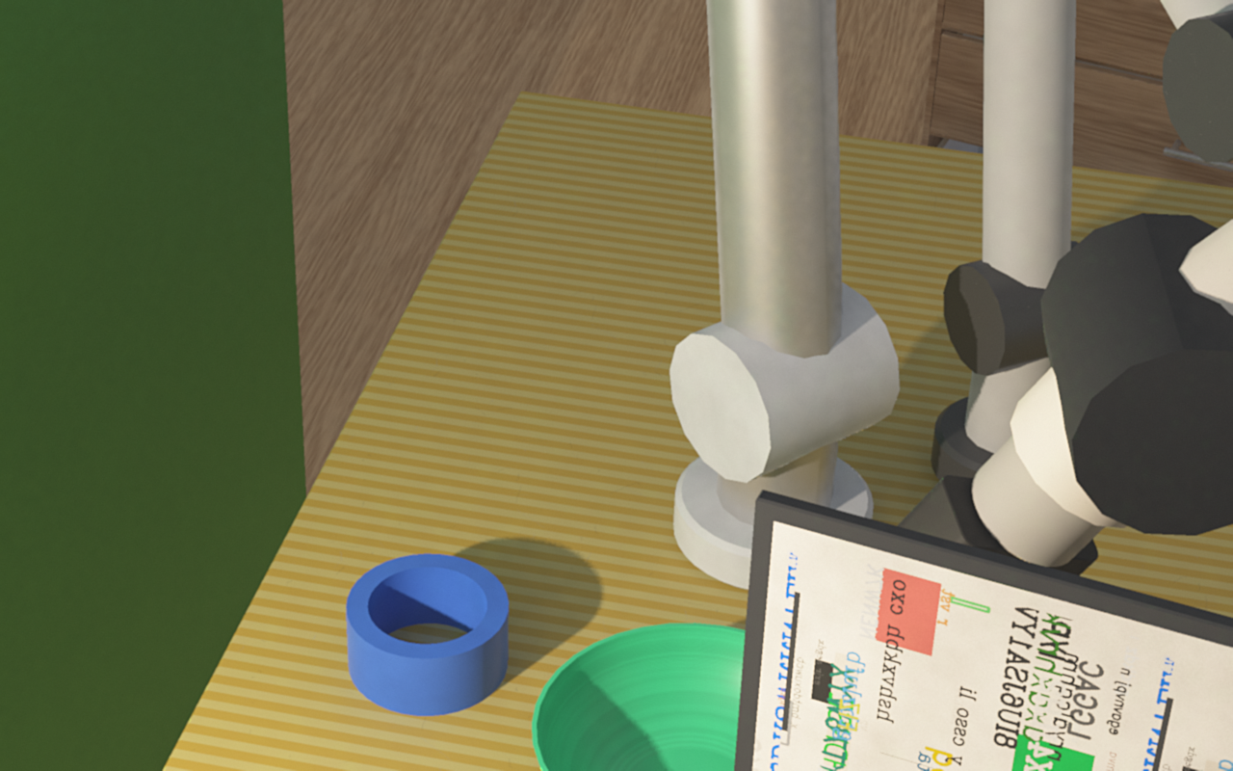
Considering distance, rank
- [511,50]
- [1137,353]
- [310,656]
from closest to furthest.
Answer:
[1137,353] → [310,656] → [511,50]

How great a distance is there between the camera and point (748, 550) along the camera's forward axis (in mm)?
1707

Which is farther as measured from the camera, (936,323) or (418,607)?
(936,323)

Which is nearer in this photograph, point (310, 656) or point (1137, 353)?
point (1137, 353)

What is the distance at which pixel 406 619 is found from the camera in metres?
1.681

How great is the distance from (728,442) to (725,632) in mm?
138

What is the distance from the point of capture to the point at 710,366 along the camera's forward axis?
166.5 centimetres

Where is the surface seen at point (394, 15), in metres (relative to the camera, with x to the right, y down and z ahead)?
(-0.341, -0.568, 3.933)

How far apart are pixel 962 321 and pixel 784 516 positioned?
2.375 feet

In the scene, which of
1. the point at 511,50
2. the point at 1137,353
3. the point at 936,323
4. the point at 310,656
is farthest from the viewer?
the point at 511,50

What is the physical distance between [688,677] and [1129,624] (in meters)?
0.614

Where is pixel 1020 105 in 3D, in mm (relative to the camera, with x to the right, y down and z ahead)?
(264, -183, 1674)

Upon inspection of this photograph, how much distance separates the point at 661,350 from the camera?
6.421 ft

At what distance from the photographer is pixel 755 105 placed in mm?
1570

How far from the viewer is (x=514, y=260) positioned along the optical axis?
2.054m

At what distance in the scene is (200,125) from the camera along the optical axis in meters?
2.133

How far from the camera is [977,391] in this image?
5.882 feet

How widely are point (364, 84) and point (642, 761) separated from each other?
7.565ft

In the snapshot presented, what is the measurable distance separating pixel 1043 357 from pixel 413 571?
1.494 ft

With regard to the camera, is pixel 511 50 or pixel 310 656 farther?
pixel 511 50

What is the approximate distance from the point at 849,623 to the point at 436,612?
63.9 cm

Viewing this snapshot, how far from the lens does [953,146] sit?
3450mm

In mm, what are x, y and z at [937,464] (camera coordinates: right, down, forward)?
(229, 56, 1825)
